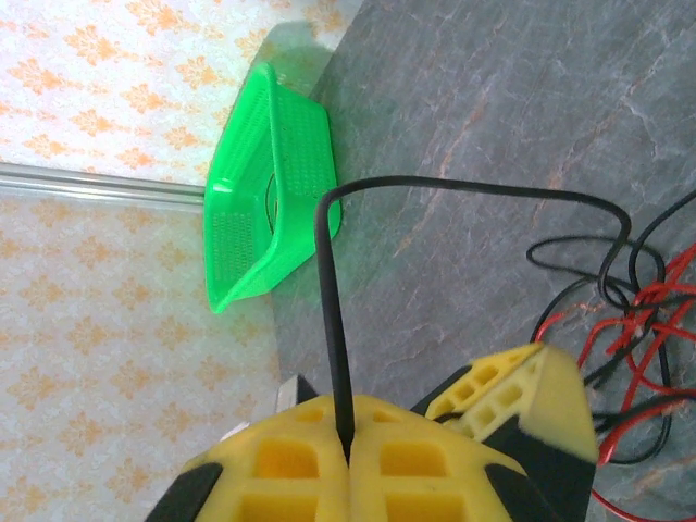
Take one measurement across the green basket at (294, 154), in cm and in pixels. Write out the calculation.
True size ≈ 29.4 cm
Edges: (233, 299), (299, 95)
Size in pixels = √((299 - 233)² + (299 - 95)²) = 214 px
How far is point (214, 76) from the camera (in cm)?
58.5
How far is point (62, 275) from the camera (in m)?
0.669
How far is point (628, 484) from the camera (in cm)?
23.6
